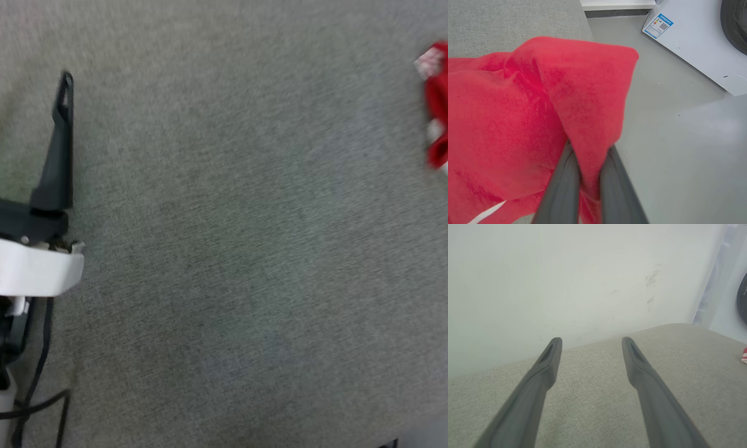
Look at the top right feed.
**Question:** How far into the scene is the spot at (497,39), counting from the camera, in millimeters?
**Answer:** roughly 181 mm

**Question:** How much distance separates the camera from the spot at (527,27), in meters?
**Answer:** roughly 0.201 m

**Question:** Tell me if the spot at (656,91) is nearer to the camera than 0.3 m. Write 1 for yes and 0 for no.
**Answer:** 0

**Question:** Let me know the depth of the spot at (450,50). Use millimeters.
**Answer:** roughly 158 mm

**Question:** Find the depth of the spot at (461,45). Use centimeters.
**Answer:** roughly 16.4 cm

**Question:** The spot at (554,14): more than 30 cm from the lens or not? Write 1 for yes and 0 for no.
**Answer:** 0

